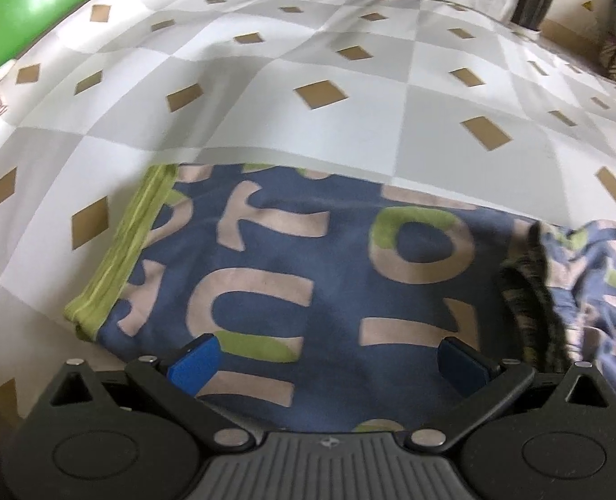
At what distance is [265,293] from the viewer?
0.639 feet

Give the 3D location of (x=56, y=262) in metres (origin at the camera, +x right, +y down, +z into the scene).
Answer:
(-0.225, 0.009, 0.237)

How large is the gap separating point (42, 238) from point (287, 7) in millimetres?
611

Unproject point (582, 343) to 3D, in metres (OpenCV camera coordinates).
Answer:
(0.171, 0.058, 0.151)

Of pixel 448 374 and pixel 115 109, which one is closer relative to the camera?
pixel 448 374

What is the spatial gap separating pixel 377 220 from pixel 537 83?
0.498m

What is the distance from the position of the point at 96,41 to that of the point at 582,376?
28.14 inches

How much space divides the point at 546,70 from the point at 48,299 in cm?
85.8

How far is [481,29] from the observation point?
0.514 meters

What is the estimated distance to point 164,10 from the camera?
0.506 m

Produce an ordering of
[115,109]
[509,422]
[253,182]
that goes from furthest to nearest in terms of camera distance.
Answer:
[115,109] > [253,182] > [509,422]

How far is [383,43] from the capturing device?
0.452 metres

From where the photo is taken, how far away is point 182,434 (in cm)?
5.9

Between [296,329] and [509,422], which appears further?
[296,329]

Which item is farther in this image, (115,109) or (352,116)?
(115,109)

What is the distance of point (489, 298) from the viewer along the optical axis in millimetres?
192

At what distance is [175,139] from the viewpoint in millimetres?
303

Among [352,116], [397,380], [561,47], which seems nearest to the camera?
[397,380]

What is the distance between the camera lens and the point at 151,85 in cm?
36.1

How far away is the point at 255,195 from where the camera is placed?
0.757 ft

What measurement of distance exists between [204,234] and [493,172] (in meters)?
0.239

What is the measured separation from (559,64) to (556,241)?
727 millimetres

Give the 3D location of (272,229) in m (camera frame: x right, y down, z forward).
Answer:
(-0.023, -0.013, 0.217)
